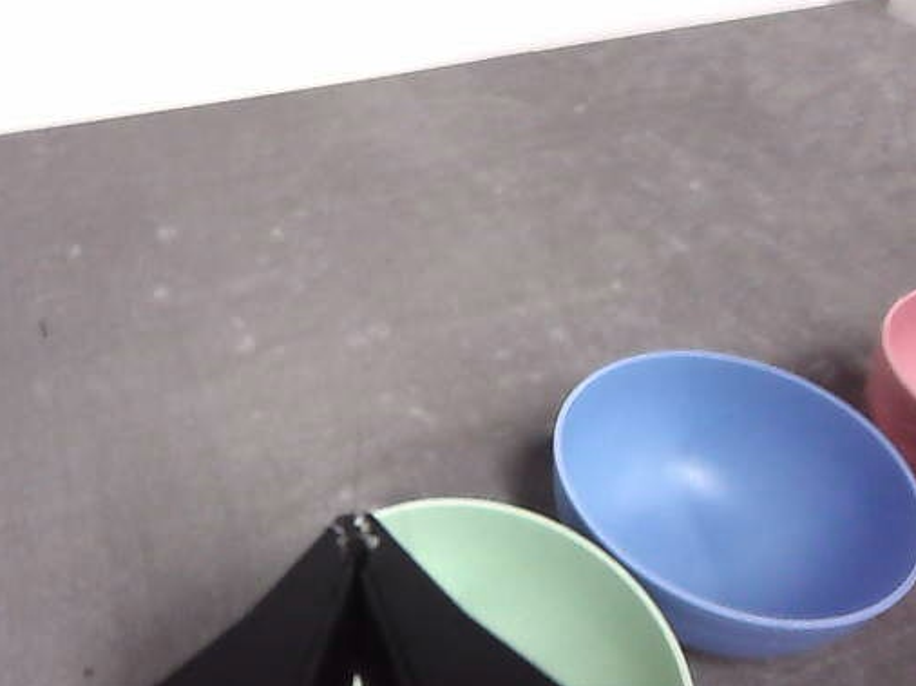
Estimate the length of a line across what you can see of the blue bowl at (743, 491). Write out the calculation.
Real span ≈ 15.1 cm
Opposite edges: (610, 364), (864, 622)
Span in pixels = √((864 − 610)² + (622 − 364)²) = 362 px
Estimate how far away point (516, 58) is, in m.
0.811
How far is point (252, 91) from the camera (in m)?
0.755
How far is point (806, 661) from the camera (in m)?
0.360
